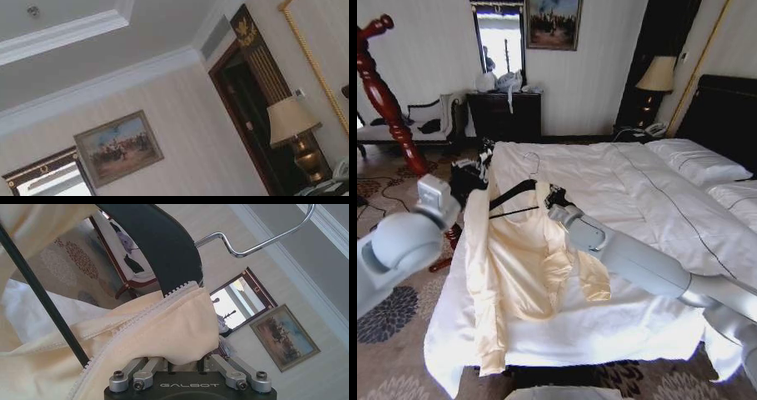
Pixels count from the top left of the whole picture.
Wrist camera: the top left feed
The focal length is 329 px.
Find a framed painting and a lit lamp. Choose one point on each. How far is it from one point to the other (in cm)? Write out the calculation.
Framed painting: at (119, 148), depth ≈ 361.6 cm
Lit lamp: at (294, 122), depth ≈ 257.0 cm
Difference in the image plane ≈ 157.7 cm
Depth difference = 361.6 − 257.0 = 104.6 cm
Distance = √(difference in the image plane² + depth difference²) = √(157.7² + 104.6²) = 189.2 cm
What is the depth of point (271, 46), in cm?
289.9
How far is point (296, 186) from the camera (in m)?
3.874
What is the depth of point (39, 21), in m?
2.446
